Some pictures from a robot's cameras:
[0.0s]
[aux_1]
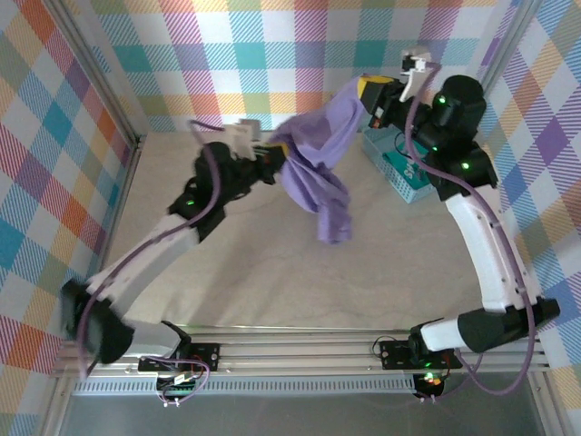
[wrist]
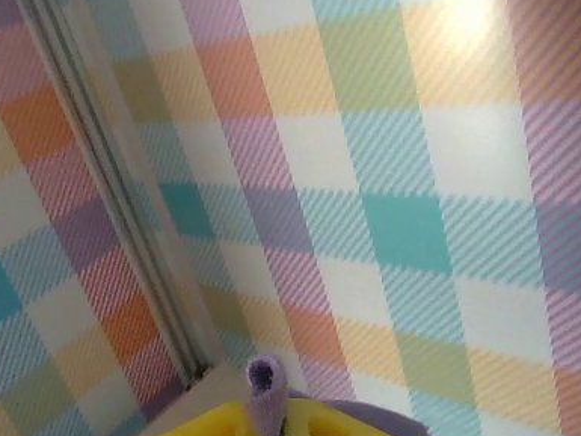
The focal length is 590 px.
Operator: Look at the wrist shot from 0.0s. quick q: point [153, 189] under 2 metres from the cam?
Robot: Yes
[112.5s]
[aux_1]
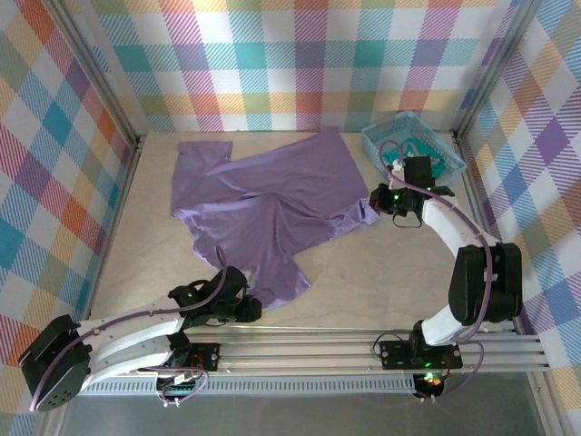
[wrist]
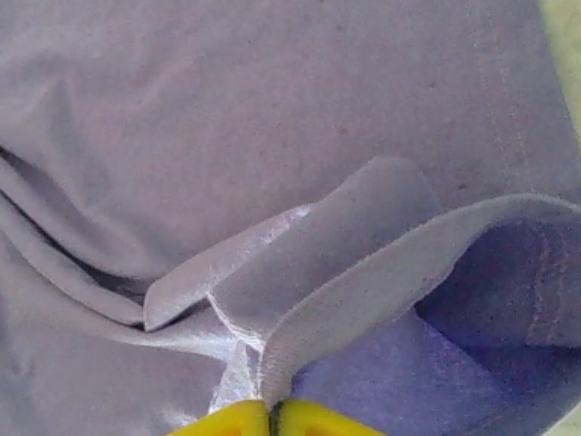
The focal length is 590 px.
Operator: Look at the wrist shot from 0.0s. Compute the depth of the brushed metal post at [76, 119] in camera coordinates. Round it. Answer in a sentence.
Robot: Its depth is about 0.83 metres.
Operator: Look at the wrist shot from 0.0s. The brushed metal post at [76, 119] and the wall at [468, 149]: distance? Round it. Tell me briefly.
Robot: Somewhere around 0.56 metres.
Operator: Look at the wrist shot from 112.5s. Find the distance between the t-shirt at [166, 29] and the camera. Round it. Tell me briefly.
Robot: Close to 0.26 metres.
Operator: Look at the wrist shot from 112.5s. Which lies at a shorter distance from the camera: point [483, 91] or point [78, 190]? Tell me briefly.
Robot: Point [483, 91].
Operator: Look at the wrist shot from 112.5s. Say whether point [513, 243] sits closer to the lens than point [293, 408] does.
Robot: No
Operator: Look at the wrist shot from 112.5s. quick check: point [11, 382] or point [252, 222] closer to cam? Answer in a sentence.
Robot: That would be point [252, 222].
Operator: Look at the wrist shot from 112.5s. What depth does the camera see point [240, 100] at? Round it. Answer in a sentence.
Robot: It's roughly 0.24 metres from the lens.
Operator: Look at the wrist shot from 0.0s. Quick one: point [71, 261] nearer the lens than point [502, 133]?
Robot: No
